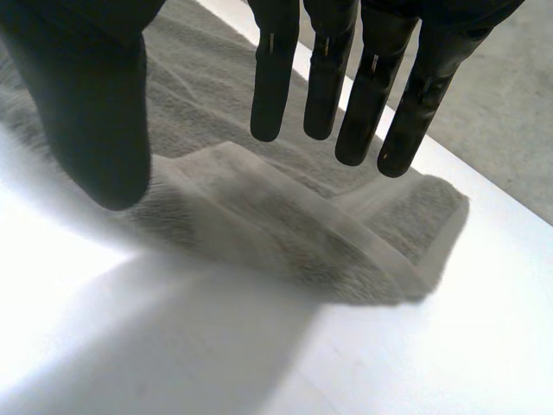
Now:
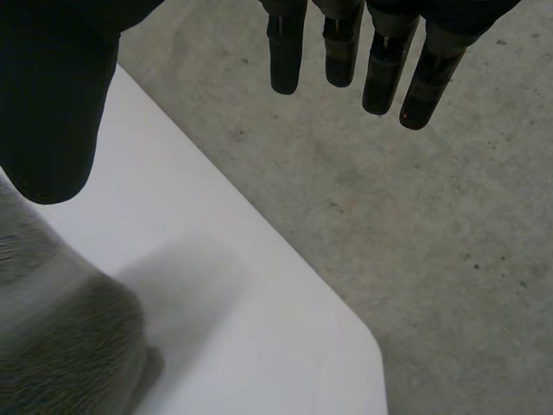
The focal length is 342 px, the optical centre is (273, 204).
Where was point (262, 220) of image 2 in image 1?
[473, 171]
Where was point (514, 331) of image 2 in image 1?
out of view
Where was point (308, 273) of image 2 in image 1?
[538, 223]
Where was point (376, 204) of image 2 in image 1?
out of view
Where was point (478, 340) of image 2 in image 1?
out of view
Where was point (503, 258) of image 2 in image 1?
out of view
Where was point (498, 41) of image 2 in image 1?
out of view
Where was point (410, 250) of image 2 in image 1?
out of view
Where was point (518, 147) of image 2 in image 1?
out of view
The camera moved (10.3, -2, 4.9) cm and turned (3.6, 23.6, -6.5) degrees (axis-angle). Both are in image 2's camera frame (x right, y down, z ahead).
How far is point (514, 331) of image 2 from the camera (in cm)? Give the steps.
Same point in image 1: out of view, so can't triangulate
Estimated depth ≈ 56.3 cm
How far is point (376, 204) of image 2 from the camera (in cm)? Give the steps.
Same point in image 1: out of view, so can't triangulate
Estimated depth ≈ 57.1 cm
